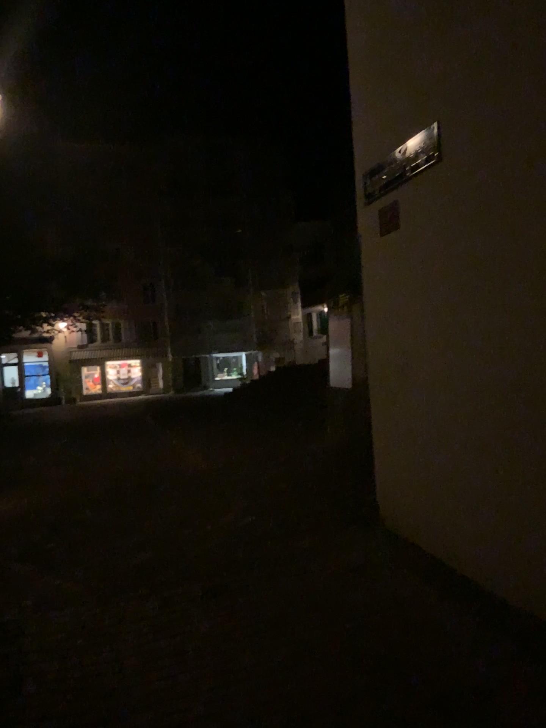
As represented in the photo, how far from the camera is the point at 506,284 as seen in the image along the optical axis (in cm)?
279

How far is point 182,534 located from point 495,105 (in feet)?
12.1

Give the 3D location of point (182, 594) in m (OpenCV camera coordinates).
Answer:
(-0.54, 1.44, 3.69)

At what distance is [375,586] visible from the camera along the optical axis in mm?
3562

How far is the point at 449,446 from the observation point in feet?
10.9

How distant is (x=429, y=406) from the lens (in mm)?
3479

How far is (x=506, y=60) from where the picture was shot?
2658 millimetres

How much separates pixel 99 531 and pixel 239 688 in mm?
2606

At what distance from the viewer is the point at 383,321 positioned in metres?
3.89

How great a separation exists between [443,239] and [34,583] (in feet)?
10.9

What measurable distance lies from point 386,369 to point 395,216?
0.96m

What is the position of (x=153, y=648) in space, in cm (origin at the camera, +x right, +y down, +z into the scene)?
(-60, 148, 309)

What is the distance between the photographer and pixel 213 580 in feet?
12.7

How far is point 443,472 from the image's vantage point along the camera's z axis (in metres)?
3.38

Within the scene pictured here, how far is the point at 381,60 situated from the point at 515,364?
214cm

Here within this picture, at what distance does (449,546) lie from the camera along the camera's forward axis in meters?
3.37

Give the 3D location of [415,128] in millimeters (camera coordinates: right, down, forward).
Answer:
(800, -1272, 3395)
